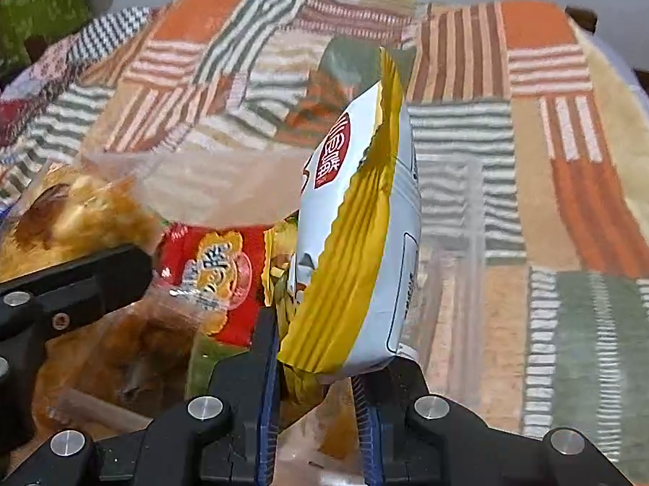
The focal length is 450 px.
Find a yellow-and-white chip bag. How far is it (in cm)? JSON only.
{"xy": [359, 235], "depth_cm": 7.8}
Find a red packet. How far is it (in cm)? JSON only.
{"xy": [207, 278], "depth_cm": 23.7}
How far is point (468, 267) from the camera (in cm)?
24.3
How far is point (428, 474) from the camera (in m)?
0.066
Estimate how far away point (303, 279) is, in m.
0.084
